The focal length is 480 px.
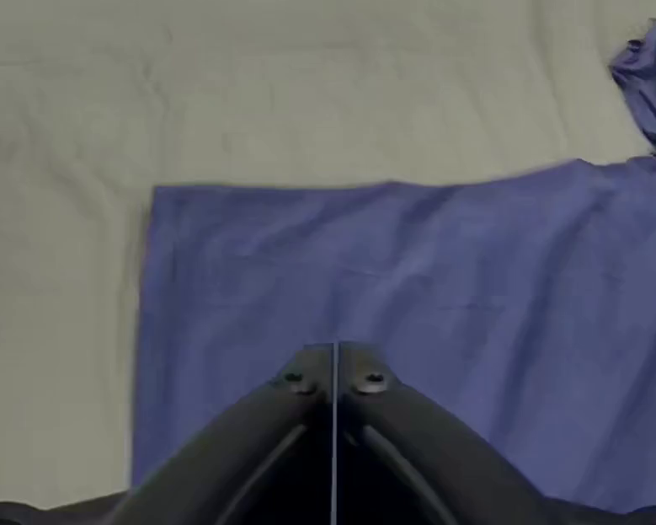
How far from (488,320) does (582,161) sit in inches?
6.23

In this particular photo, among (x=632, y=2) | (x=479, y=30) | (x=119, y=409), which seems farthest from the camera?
(x=632, y=2)

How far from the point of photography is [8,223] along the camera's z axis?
25.1 centimetres

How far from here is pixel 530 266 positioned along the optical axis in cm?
26.7

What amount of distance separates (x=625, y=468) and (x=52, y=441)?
279 millimetres

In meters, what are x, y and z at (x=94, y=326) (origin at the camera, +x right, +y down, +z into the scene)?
(-0.118, 0.038, 0.231)

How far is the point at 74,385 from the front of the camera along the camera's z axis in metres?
0.215

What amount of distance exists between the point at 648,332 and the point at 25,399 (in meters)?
0.338

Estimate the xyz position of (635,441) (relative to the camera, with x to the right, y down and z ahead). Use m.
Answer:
(0.160, 0.106, 0.219)

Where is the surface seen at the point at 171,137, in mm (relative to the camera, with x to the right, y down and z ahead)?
(-104, -79, 297)

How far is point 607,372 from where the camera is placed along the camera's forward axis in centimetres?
23.6

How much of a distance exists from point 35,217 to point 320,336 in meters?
0.181

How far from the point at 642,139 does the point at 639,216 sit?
9.9 cm

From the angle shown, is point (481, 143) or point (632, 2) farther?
point (632, 2)

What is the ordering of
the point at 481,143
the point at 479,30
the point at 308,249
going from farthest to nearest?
1. the point at 479,30
2. the point at 481,143
3. the point at 308,249

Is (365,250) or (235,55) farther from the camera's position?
(235,55)

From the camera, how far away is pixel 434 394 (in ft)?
0.756

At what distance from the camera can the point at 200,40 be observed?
13.79 inches

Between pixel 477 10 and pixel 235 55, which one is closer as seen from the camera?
pixel 235 55

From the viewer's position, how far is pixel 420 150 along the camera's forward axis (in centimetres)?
31.0

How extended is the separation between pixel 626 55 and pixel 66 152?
50.4 cm

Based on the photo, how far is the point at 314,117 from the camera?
318 mm

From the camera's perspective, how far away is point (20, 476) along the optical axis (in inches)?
7.43
